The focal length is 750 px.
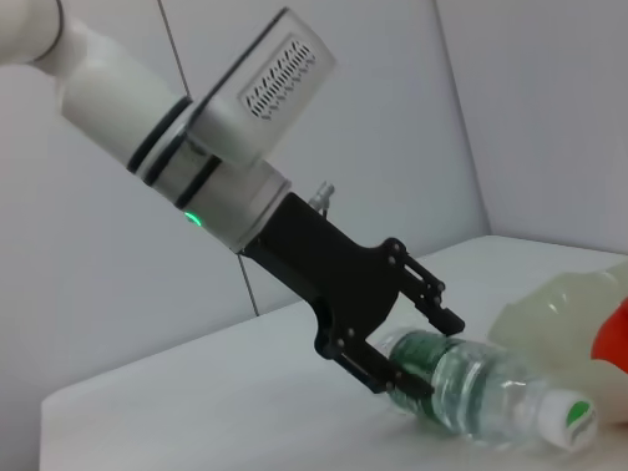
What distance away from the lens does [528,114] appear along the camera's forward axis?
851 millimetres

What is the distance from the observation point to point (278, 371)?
0.72 m

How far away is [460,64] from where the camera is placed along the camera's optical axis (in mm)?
951

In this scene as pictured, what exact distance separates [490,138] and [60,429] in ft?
1.94

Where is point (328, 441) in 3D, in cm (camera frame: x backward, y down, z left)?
(-54.6, 14.9, -1.0)

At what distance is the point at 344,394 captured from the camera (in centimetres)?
62.0

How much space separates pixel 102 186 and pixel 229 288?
0.19m

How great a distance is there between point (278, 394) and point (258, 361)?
105 mm

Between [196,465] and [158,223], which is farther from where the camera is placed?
[158,223]

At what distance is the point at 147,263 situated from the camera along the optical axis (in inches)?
34.69

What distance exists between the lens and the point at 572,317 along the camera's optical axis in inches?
21.64

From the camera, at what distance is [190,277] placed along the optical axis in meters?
0.90

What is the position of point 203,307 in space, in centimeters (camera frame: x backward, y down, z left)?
(-90.8, 8.6, 13.2)

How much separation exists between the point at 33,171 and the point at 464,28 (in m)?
0.53

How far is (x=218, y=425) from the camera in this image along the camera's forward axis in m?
0.63

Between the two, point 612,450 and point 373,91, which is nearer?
point 612,450

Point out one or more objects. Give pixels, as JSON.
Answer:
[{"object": "clear bottle", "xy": [489, 394]}]
